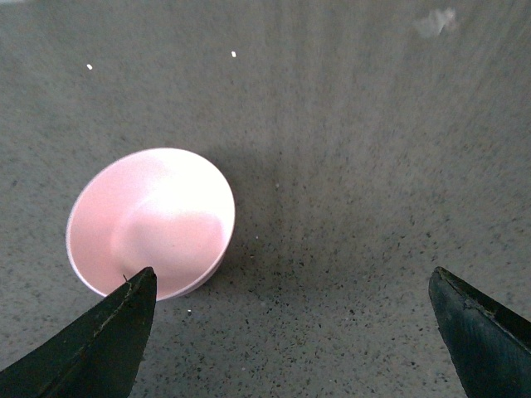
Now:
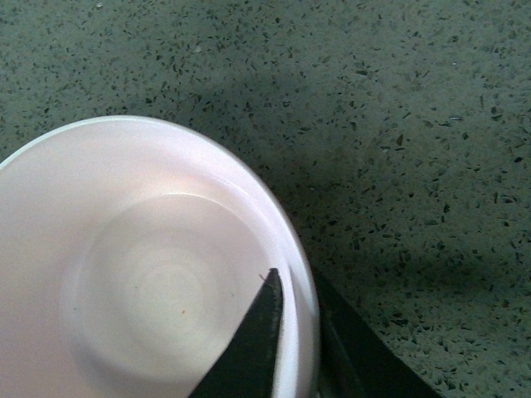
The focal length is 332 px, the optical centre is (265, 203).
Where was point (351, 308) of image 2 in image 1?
on the gripper
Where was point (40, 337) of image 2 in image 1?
out of view
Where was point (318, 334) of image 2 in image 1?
on the gripper
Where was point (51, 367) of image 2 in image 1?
out of view
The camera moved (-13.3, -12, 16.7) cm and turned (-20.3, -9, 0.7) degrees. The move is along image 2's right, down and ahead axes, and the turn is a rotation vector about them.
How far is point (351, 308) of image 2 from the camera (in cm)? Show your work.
Same point in image 1: it moves with the camera, so can't triangulate
Depth ≈ 7.8 cm
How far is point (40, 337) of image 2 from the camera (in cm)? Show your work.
Same point in image 1: out of view, so can't triangulate
Depth ≈ 12.0 cm
